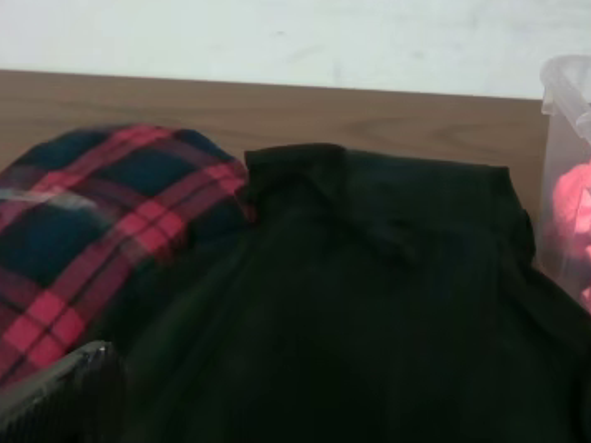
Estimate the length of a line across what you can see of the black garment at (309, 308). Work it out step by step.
Real size: about 22.5 cm
Endpoints: (138, 308), (581, 308)
Size in the image = 581 - 138 = 443 px
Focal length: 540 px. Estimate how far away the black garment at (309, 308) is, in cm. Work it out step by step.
Distance from the camera = focal length * real size / size in the image = 540 * 22.5 / 443 = 27.4 cm
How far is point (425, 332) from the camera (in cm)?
26.3
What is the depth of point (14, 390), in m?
0.075
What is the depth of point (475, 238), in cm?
32.0
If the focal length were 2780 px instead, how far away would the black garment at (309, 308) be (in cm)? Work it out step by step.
Distance from the camera = focal length * real size / size in the image = 2780 * 22.5 / 443 = 141.2 cm
